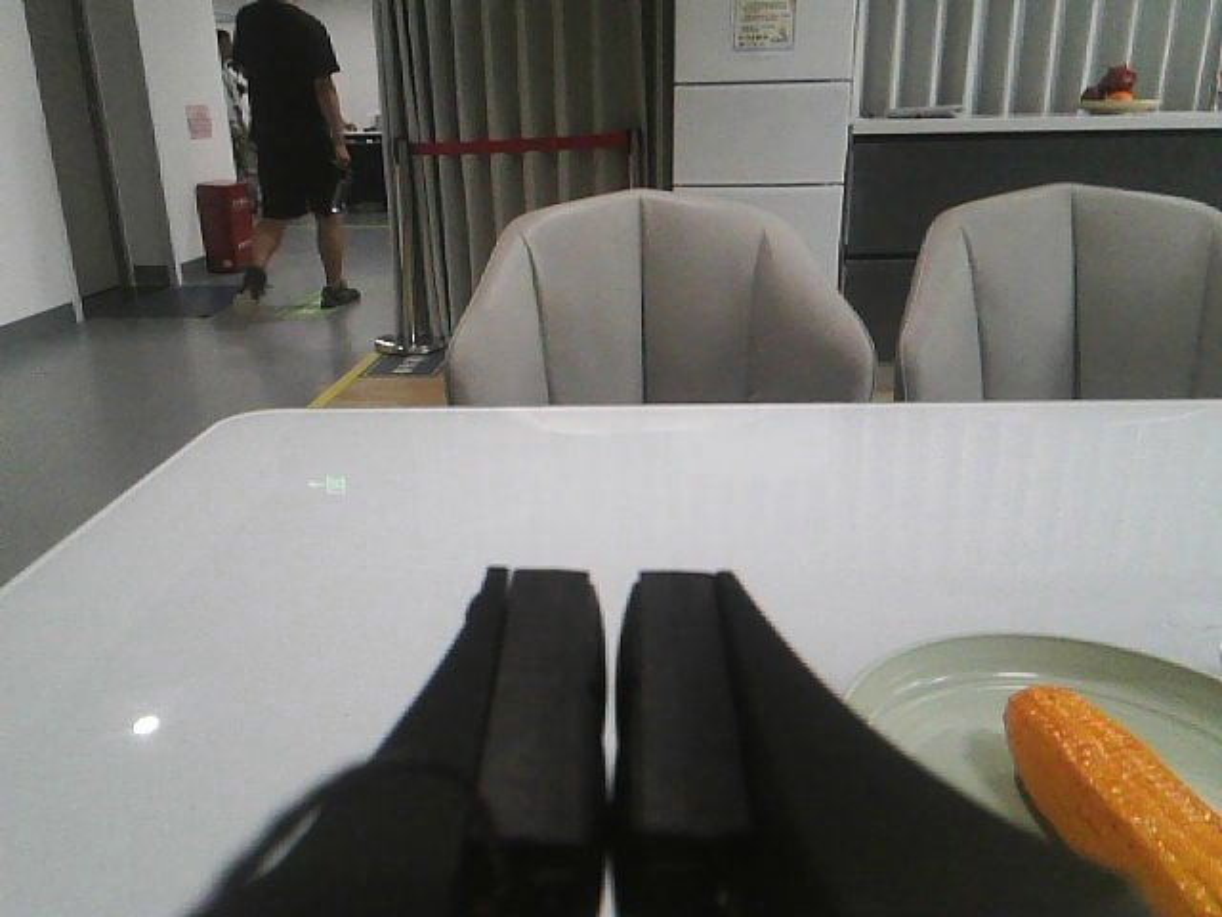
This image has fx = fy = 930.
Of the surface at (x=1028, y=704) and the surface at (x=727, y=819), the surface at (x=1028, y=704) is lower.
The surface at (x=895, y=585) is 0.0 inches above the table.
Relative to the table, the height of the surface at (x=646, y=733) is 8.5 inches.
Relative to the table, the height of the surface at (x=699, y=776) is 8.5 inches.
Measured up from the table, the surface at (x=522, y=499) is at 0.0 inches.
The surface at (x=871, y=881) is 8.8 inches above the table.
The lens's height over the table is 10.6 inches.
